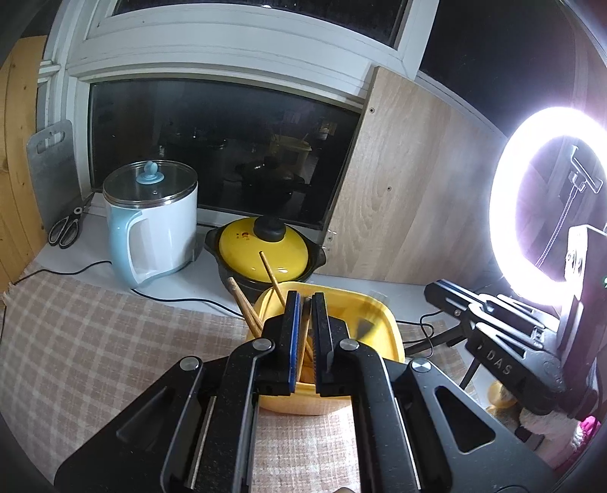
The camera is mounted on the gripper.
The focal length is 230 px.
Depth-wise, of point column 313, row 57 and point column 208, row 211, the nearer is point column 313, row 57.
Depth-wise, of point column 478, row 239 and point column 160, row 177, the nearer is point column 160, row 177.
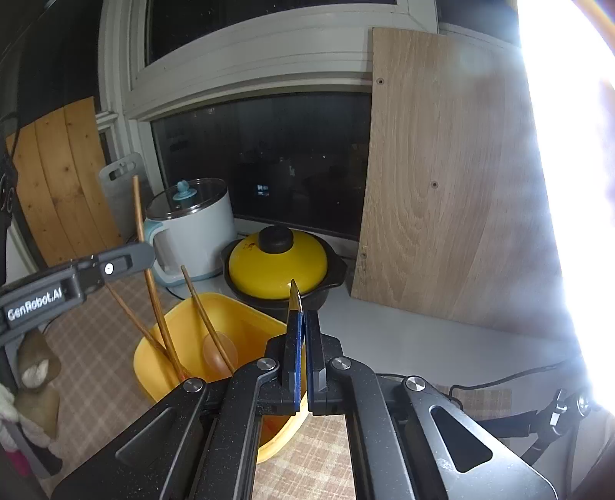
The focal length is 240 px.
Depth-wise, of point column 181, row 329 and point column 363, row 163, the nearer is point column 181, row 329.
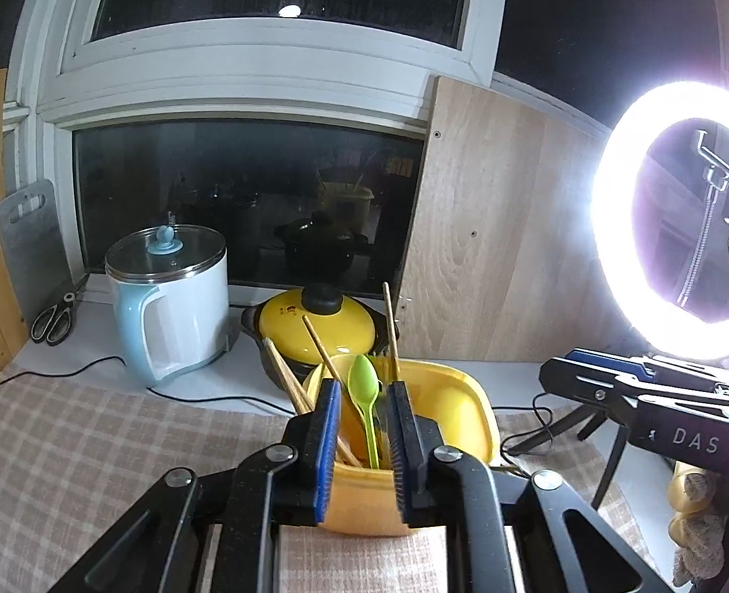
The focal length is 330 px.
Depth-wise, of point column 401, row 584 and point column 452, row 158, the nearer is point column 401, row 584.
